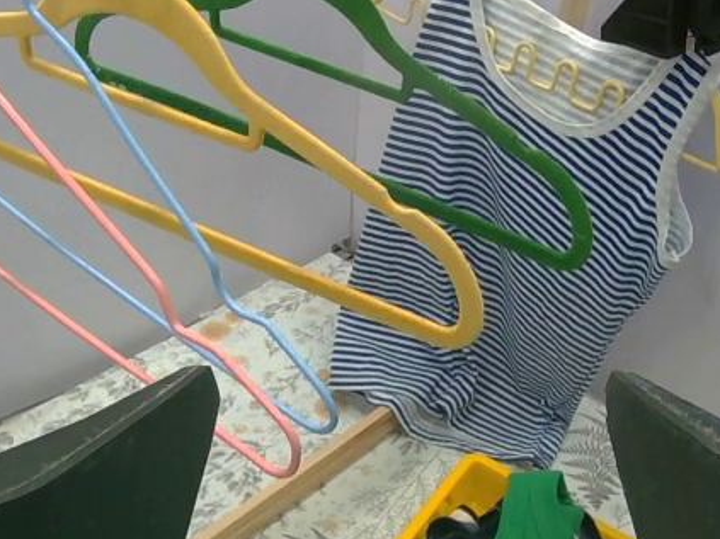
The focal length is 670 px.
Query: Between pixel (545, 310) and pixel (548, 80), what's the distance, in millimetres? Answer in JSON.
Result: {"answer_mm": 232}
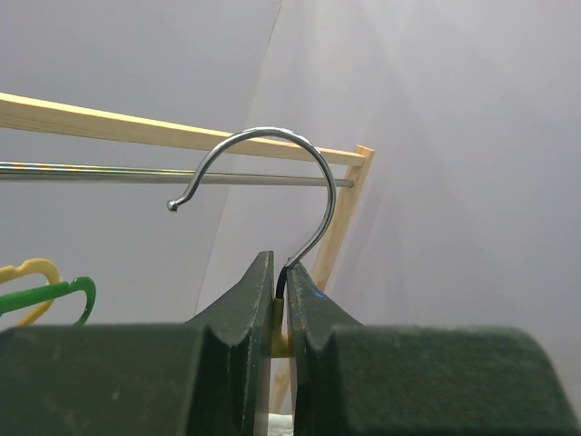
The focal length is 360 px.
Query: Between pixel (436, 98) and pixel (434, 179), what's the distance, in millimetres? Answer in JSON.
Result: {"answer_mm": 105}
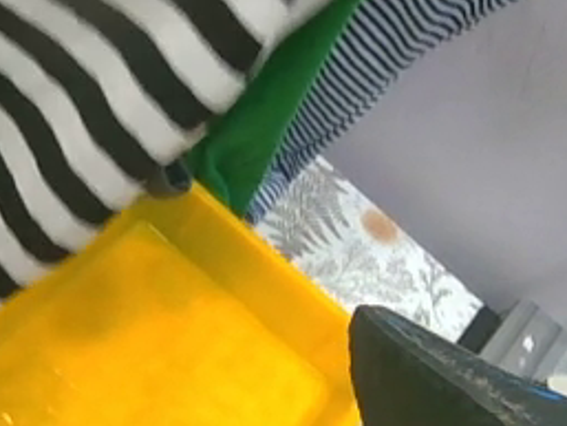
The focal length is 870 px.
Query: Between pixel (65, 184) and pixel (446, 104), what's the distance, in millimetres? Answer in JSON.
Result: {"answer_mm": 530}
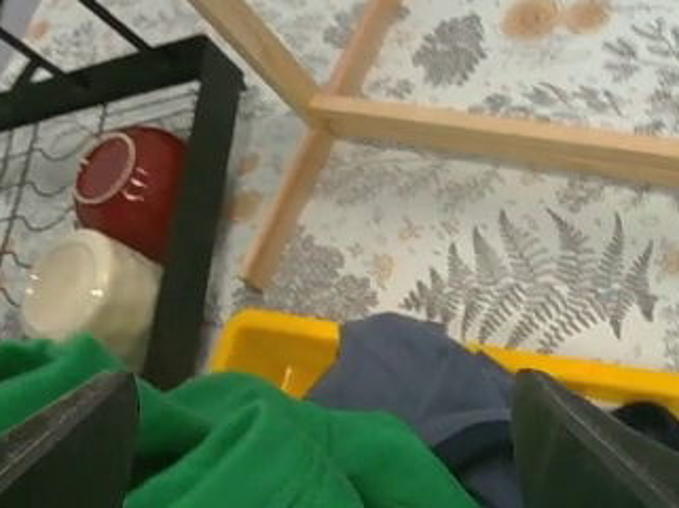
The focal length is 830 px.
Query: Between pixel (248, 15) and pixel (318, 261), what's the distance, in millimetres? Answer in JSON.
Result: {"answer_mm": 171}
